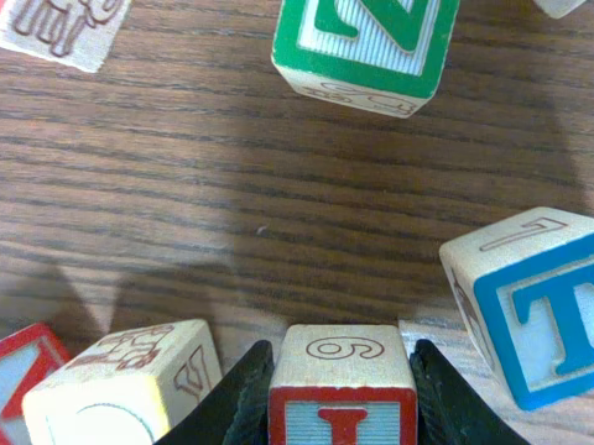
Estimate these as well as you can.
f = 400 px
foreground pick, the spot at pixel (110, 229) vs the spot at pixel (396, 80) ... spot at pixel (396, 80)
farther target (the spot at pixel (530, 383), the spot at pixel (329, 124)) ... spot at pixel (329, 124)
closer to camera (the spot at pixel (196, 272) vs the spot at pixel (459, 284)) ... spot at pixel (459, 284)
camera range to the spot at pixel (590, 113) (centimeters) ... 9
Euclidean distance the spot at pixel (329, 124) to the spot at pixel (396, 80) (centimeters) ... 3
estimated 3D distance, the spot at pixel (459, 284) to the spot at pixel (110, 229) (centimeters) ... 9
